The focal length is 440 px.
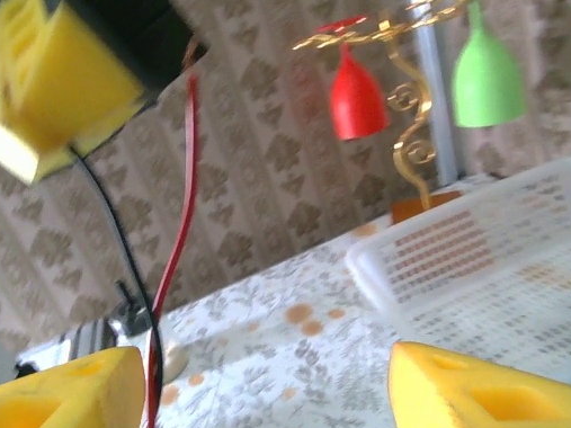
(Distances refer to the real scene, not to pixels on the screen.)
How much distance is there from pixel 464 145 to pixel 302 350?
0.535 meters

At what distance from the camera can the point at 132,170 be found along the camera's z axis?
2.313ft

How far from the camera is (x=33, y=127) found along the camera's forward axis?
113mm

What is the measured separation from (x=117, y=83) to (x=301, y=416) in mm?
435

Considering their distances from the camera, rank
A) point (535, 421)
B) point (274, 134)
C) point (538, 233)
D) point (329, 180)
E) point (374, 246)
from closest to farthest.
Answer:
point (535, 421) → point (374, 246) → point (538, 233) → point (274, 134) → point (329, 180)

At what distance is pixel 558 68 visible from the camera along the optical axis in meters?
0.612

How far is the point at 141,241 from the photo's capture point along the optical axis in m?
0.750

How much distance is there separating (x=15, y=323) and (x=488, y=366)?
828 millimetres

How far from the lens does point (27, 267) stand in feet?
2.296

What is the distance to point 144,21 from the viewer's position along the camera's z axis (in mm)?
176

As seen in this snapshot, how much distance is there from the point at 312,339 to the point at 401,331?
0.194 m

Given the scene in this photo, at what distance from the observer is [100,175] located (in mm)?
692

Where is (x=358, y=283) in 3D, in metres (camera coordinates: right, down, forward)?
(0.077, 0.073, 0.477)

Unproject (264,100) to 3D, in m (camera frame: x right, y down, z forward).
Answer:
(-0.037, -0.192, 0.740)

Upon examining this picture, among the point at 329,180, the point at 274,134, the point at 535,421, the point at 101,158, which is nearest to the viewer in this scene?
the point at 535,421

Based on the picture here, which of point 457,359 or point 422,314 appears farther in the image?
point 422,314

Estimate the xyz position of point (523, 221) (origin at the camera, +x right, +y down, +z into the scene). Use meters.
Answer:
(0.302, 0.009, 0.574)

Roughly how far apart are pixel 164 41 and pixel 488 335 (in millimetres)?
464

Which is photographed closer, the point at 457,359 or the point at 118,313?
the point at 457,359

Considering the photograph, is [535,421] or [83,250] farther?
[83,250]

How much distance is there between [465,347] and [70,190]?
601mm

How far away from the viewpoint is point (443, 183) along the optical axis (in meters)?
0.895

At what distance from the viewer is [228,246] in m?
0.807
